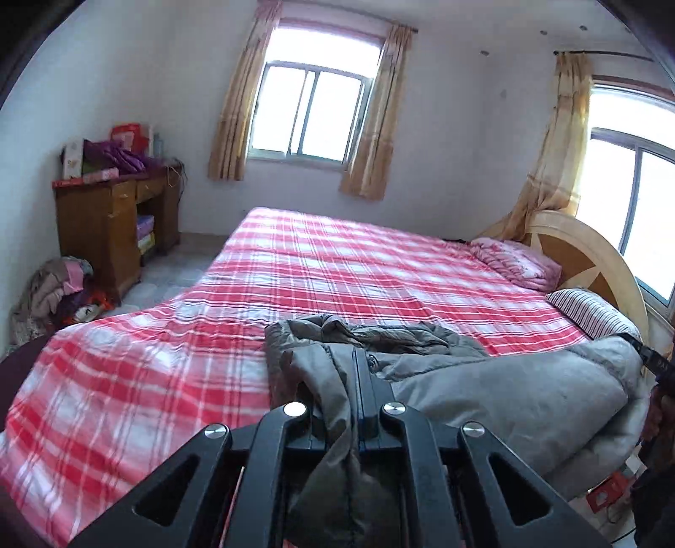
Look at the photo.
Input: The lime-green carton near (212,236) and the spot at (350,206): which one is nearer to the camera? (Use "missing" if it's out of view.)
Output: missing
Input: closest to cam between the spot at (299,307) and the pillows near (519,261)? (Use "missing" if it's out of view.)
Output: the spot at (299,307)
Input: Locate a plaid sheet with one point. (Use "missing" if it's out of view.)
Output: (338,270)
